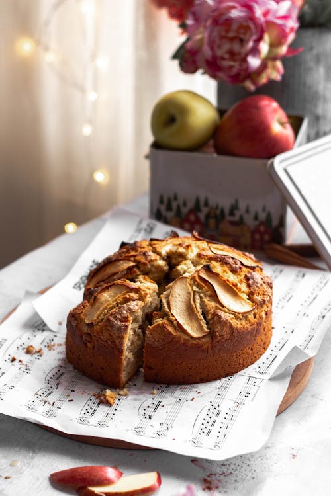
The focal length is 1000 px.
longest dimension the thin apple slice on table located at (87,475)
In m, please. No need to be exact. 0.06
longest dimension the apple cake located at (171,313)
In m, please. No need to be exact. 0.19
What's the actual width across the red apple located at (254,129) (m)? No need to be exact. 0.08
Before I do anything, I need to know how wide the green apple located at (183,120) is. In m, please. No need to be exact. 0.08
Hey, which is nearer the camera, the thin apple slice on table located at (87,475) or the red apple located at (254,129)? thin apple slice on table
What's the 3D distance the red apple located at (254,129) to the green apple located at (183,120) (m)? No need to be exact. 0.08
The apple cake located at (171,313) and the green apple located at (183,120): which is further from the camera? green apple
